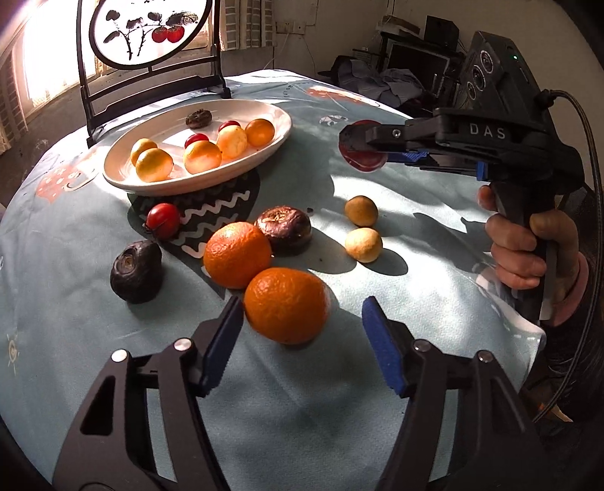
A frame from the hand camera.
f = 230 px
The orange near <286, 304> — how wide is it in reality? Report lengths in millimetres. No need to be exact.
43
Of the two, the orange near <286, 304> and the dark purple fruit near <198, 120>, which is closest to the camera?
orange
Please tell me the depth of the white plate near <168, 130> as seen from the camera. Report lengths in millimetres. No need to be exact.
296
